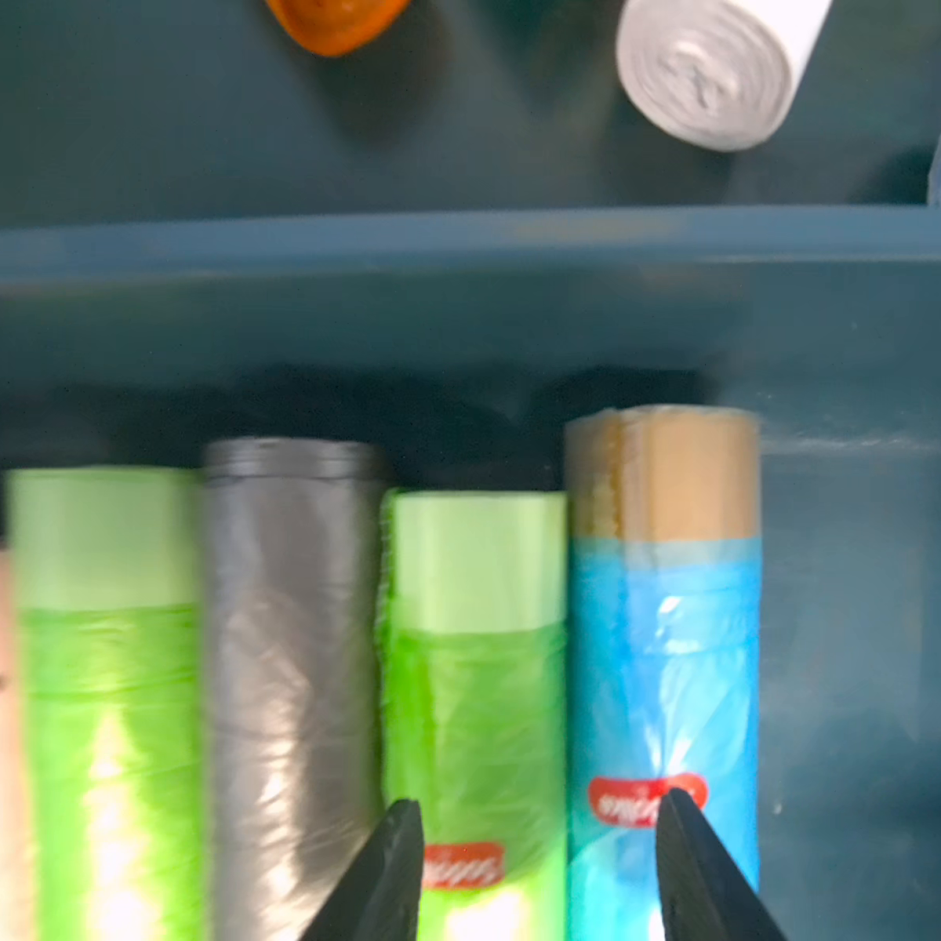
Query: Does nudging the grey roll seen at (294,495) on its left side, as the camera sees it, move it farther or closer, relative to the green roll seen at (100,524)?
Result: Farther
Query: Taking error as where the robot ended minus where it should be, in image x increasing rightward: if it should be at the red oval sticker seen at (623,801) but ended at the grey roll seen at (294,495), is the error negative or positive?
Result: Negative
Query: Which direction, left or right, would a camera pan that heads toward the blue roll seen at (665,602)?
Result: Right
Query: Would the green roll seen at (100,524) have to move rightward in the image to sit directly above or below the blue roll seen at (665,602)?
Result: Yes
